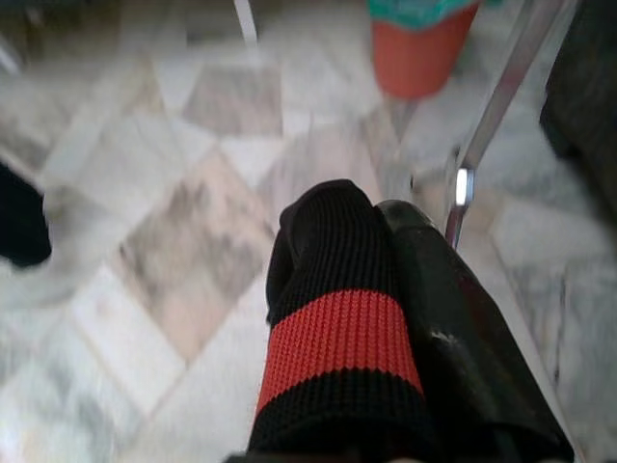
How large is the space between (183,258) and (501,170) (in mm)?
723

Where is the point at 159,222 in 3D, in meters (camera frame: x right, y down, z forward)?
(-0.338, -0.012, 0.881)

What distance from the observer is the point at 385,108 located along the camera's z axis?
0.972 metres

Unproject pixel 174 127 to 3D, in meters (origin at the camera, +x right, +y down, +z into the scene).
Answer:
(-0.348, -0.258, 1.011)

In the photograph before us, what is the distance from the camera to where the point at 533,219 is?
2.693 ft

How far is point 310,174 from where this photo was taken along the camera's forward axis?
2.957 ft

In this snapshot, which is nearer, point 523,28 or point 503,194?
point 523,28

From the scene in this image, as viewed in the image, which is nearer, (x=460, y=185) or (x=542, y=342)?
(x=460, y=185)

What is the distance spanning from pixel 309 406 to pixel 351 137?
0.909 metres

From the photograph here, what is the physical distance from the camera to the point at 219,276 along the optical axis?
80.8 centimetres

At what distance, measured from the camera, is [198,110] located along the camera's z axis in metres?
1.031

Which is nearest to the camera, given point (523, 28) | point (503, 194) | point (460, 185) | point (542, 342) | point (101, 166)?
point (523, 28)

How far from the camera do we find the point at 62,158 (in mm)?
995

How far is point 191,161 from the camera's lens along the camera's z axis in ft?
3.125

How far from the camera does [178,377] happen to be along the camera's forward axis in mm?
722

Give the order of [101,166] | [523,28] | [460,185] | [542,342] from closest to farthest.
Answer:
[523,28], [460,185], [542,342], [101,166]

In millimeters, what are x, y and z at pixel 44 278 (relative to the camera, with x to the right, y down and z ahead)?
(-576, 109, 848)

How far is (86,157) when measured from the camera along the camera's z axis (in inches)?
38.96

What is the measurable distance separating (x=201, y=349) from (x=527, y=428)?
0.737 metres

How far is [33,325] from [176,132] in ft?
1.763

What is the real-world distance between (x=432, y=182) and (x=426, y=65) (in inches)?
10.35

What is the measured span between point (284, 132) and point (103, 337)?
1.970 ft

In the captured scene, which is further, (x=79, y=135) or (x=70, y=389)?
(x=79, y=135)
